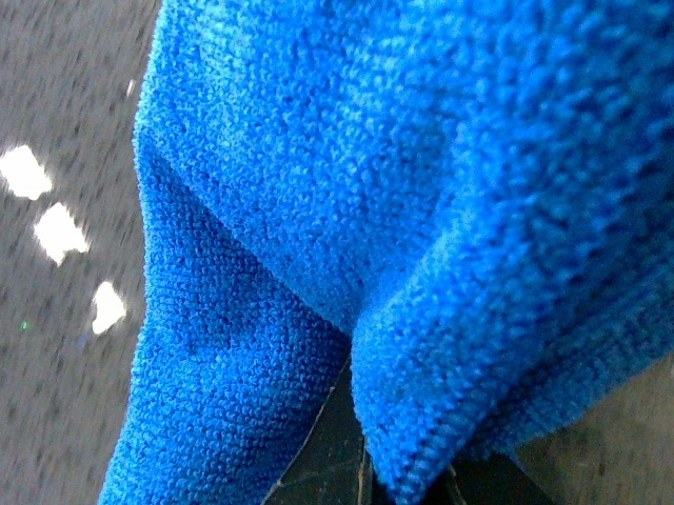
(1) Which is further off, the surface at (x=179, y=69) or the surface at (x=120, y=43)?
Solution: the surface at (x=120, y=43)
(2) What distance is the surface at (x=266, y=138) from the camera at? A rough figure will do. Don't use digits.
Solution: six centimetres
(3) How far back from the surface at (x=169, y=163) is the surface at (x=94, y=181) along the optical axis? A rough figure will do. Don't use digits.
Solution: five centimetres
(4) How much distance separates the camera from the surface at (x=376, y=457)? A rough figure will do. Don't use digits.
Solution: six centimetres
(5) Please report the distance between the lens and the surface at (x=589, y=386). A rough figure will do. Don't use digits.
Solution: six centimetres
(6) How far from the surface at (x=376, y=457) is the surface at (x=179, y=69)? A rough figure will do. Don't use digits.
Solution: seven centimetres
